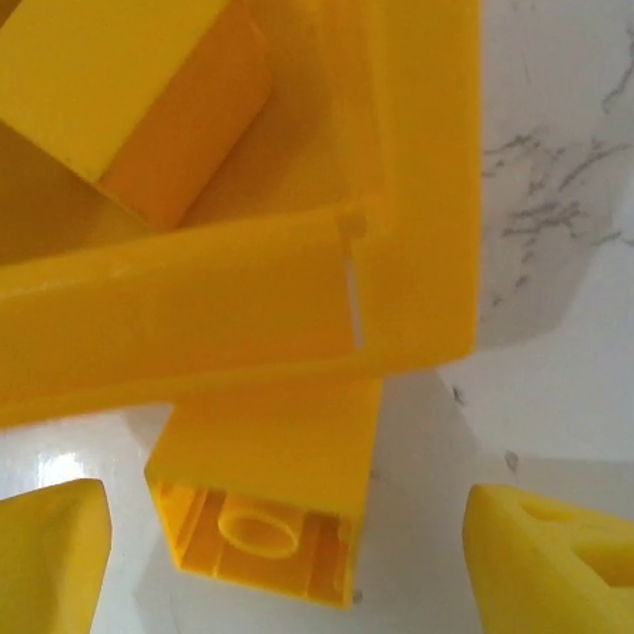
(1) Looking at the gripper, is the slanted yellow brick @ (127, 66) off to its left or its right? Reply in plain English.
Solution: To center on the slanted yellow brick @ (127, 66), the arm must translate left.
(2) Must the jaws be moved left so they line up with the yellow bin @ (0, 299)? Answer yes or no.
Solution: yes
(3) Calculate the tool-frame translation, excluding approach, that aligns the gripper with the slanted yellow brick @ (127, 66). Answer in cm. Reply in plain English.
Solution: The in-plane displacement from the gripper axis to the slanted yellow brick @ (127, 66) amounts to 2.5 cm left and 6.8 cm up.
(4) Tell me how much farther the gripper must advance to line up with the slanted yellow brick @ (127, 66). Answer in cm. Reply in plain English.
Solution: The approach-axis offset between the TCP and the slanted yellow brick @ (127, 66) is 2.3 cm.
